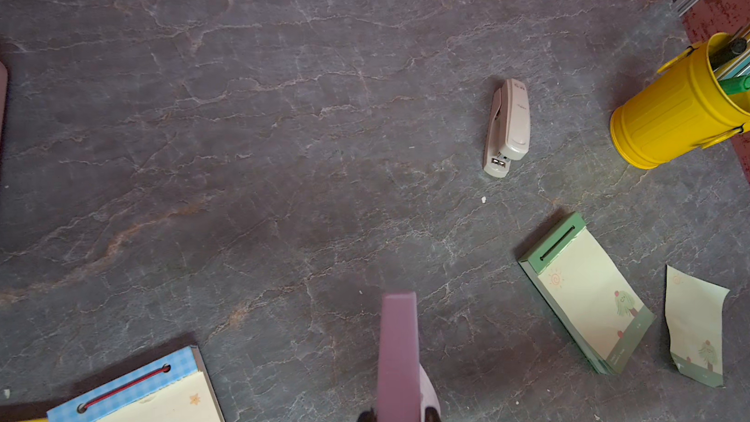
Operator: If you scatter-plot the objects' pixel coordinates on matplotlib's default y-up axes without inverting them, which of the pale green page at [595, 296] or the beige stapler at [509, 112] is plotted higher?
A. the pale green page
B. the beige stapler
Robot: A
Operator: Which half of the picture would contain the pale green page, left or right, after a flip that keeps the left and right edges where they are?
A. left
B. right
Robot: B
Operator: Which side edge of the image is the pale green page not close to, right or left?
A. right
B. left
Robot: B
